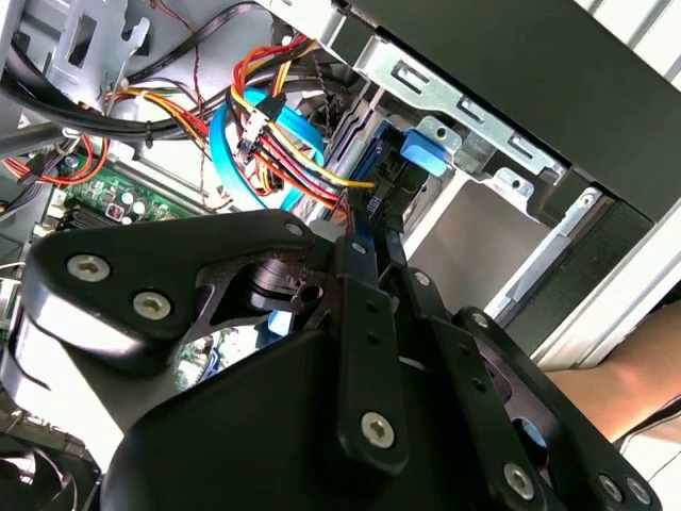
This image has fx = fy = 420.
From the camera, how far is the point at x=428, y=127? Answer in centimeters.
14.9 cm.
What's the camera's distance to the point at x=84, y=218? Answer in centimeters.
The depth is 30.2 cm.
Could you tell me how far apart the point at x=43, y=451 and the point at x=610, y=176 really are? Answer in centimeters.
Straight line: 41.7 cm.
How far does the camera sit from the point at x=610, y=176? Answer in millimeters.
Somewhere near 145 mm.
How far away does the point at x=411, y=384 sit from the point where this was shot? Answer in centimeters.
I'd say 8.7 cm.
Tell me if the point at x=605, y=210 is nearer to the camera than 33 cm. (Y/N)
Y
